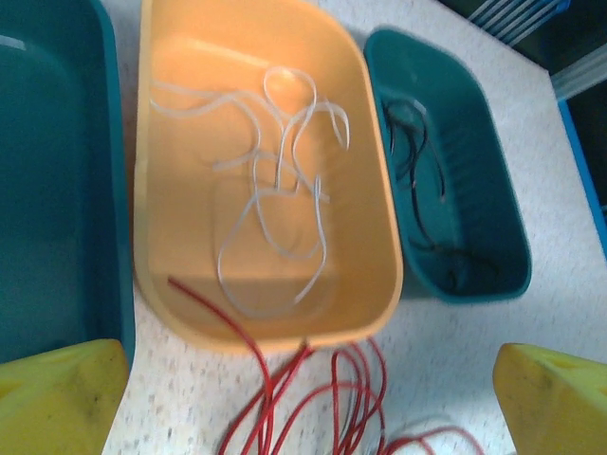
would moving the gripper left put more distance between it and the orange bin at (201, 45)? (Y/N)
N

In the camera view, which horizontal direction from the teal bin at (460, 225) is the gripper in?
left

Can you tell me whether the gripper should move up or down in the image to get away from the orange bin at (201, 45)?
down

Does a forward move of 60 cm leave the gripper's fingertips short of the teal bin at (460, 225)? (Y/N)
N

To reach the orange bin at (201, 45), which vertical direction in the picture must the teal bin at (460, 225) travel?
up

